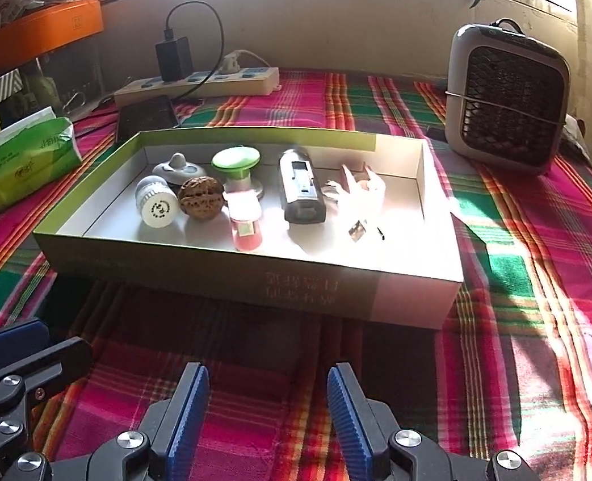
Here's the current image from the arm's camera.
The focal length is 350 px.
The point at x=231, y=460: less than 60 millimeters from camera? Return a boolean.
False
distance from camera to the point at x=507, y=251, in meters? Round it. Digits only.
0.21
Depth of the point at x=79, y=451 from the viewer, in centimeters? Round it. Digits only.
11
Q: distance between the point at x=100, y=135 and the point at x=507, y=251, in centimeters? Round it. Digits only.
46
